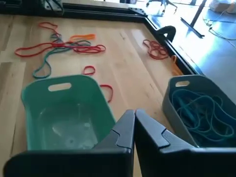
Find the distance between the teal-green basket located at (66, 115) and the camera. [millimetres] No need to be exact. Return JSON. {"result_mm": 258}
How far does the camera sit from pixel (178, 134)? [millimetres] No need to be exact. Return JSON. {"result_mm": 265}
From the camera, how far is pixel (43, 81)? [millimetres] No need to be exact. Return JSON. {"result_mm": 228}
